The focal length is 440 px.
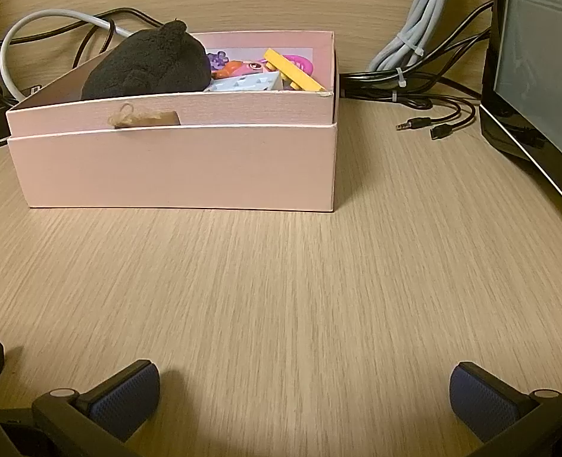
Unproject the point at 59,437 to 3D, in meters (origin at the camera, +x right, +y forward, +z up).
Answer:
(-0.042, 0.070, -0.038)

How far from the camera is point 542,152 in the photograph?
9.74 inches

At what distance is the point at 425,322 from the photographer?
17.5 centimetres

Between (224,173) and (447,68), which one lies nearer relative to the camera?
(224,173)

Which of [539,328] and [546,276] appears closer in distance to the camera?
[539,328]

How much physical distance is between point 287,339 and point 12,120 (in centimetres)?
20.9

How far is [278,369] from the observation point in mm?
159

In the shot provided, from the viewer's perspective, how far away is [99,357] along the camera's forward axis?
0.539ft

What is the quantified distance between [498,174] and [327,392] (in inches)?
8.43

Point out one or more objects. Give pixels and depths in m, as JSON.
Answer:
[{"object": "black plush toy", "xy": [150, 65], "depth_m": 0.248}, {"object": "small tan tag", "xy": [147, 119], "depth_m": 0.227}, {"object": "yellow stick", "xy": [293, 77], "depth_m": 0.311}, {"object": "pink box", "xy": [180, 167], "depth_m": 0.240}]

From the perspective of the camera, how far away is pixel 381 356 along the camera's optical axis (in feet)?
0.531

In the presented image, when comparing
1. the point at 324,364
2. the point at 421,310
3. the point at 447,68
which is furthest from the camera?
the point at 447,68

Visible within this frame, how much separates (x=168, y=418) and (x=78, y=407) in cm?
6.2

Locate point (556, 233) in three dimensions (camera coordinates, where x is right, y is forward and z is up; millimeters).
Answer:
(158, 226, 0)

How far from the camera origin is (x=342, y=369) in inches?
6.23

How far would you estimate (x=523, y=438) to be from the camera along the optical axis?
66 mm

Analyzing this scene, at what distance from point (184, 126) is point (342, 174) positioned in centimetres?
10.6

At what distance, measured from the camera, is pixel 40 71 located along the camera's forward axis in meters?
0.423
